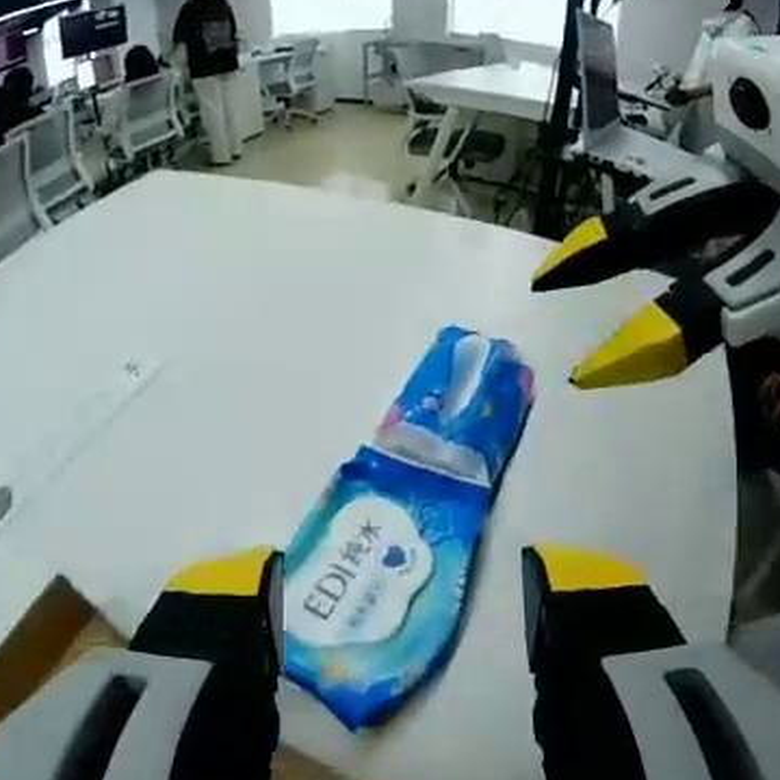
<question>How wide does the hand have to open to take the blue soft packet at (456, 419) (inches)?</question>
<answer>3.9 in</answer>
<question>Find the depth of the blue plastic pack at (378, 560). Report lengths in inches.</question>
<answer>10.2 in</answer>
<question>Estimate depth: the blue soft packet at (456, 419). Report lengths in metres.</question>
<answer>0.324 m</answer>
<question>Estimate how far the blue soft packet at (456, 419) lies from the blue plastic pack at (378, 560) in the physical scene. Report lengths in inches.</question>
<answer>4.5 in</answer>
